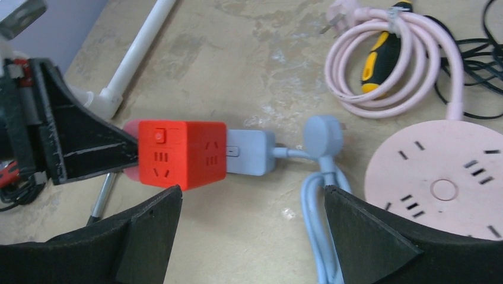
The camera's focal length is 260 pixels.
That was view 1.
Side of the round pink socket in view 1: left.
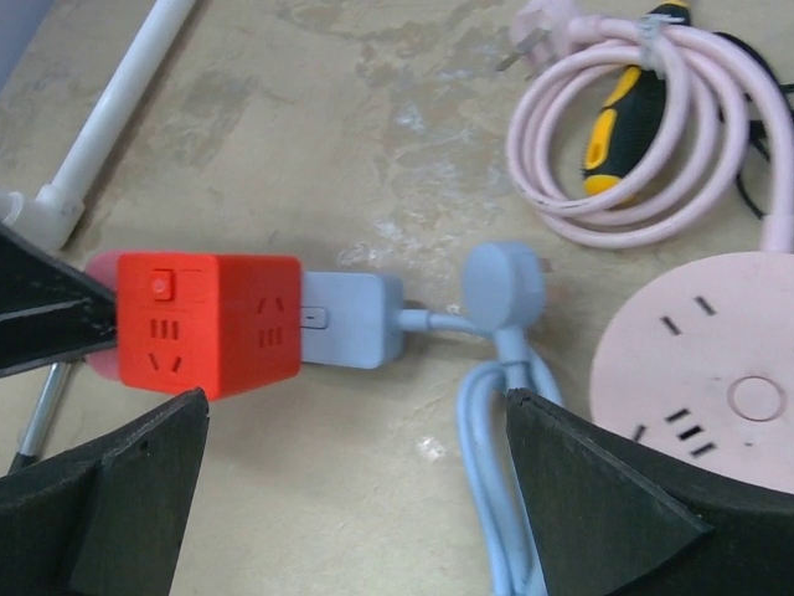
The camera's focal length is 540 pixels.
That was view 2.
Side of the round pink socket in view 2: left.
